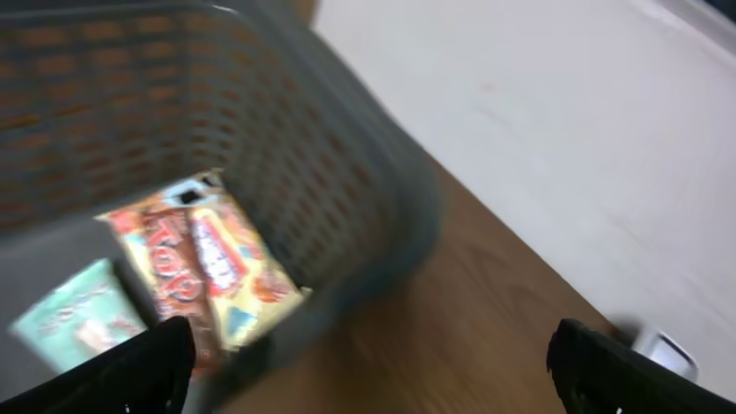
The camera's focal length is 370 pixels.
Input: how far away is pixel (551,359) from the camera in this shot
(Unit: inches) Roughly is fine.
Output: 4 in
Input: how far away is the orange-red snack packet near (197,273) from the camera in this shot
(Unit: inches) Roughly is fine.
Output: 15 in
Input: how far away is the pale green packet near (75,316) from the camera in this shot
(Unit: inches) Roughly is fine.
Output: 13 in
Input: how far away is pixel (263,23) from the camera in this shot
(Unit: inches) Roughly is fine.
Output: 12 in
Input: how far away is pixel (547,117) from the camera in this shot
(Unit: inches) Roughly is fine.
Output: 21 in
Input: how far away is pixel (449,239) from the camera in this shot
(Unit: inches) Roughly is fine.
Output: 24 in
